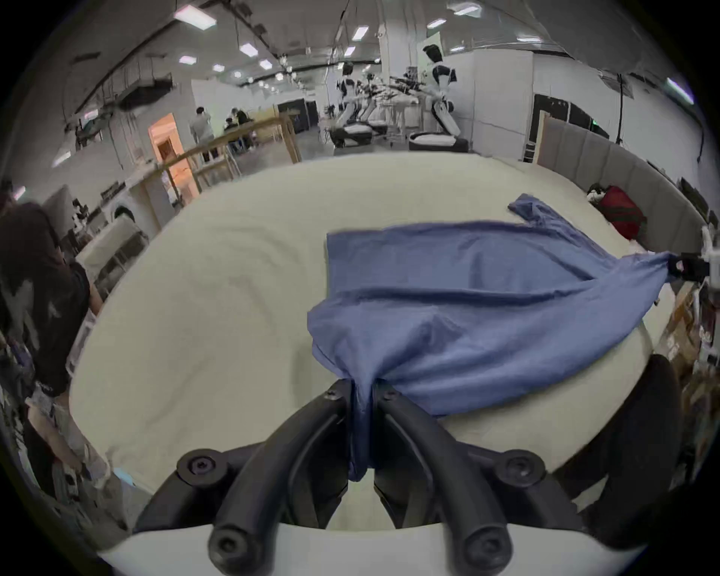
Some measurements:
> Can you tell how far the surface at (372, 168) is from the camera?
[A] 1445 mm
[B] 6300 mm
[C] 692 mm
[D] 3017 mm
C
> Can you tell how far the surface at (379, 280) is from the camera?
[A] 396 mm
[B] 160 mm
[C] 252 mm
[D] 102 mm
C
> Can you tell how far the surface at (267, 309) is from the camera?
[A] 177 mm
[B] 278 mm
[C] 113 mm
B
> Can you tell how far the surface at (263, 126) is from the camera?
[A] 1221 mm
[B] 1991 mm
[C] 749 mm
A
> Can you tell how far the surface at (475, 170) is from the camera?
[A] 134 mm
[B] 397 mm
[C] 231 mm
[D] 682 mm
D
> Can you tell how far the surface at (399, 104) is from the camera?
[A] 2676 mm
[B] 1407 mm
A
